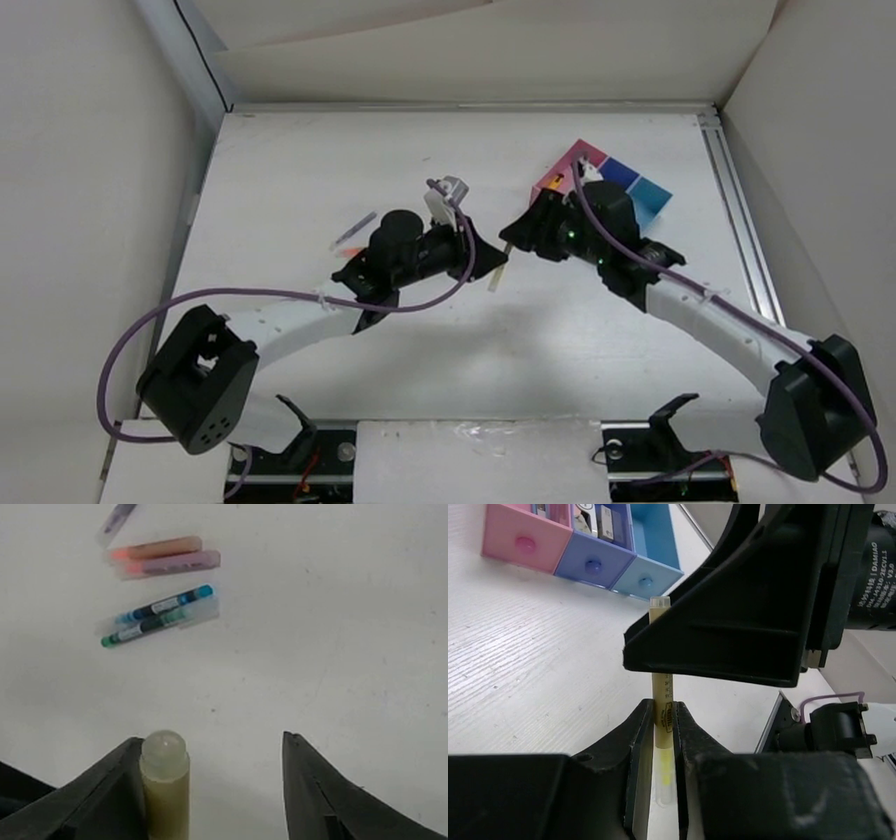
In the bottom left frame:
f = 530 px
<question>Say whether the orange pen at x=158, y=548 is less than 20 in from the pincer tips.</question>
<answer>yes</answer>
